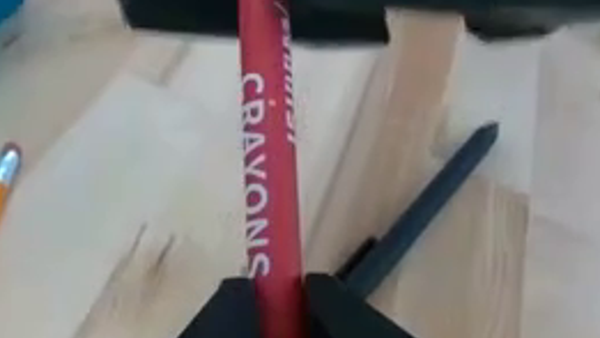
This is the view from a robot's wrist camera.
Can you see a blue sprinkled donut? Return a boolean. False
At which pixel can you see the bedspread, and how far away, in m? I can't see the bedspread here.
